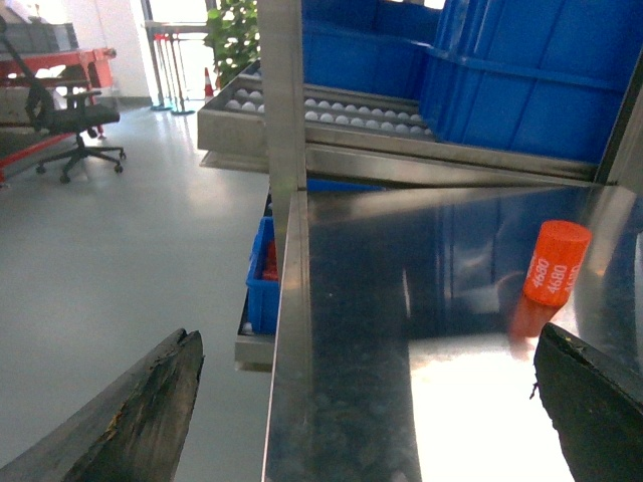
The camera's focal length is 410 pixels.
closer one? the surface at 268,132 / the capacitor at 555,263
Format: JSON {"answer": "capacitor at 555,263"}
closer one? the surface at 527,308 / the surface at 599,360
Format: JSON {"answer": "surface at 599,360"}
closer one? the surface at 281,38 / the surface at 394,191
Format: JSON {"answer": "surface at 281,38"}
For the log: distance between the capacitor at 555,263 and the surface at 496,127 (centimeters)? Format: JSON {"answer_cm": 47.0}
